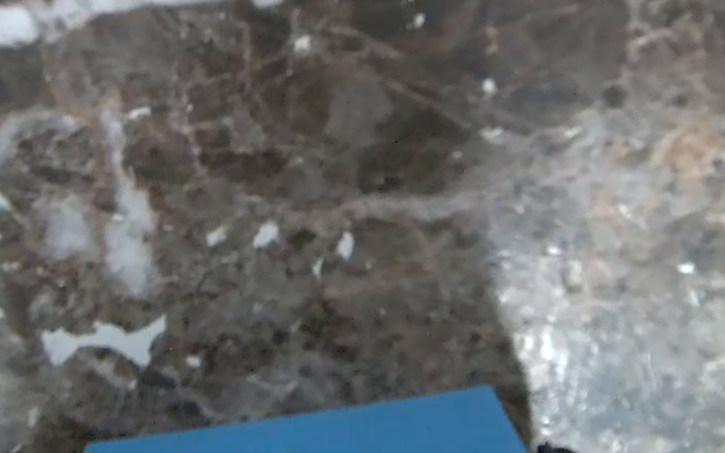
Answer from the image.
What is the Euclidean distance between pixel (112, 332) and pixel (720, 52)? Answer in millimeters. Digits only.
96
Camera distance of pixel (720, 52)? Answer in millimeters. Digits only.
94
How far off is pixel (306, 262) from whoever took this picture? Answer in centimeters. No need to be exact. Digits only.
10
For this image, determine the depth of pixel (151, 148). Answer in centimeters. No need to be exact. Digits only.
9
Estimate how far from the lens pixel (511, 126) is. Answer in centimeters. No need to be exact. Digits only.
9
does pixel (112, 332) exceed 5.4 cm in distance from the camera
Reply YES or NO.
YES
